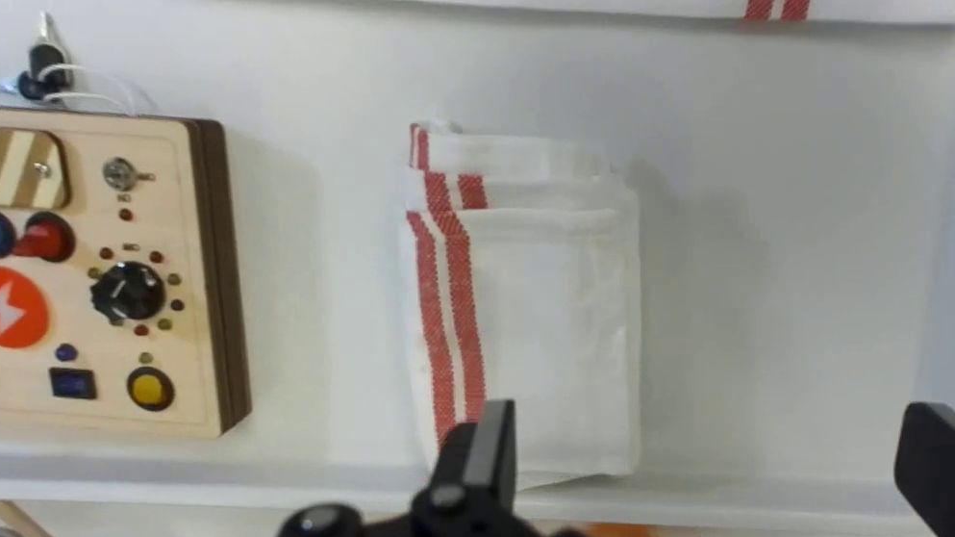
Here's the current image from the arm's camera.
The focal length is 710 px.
Set the gripper width for the white towel @ <520, 270>: how wide is it, in metres? Just the number. Answer: 0.105
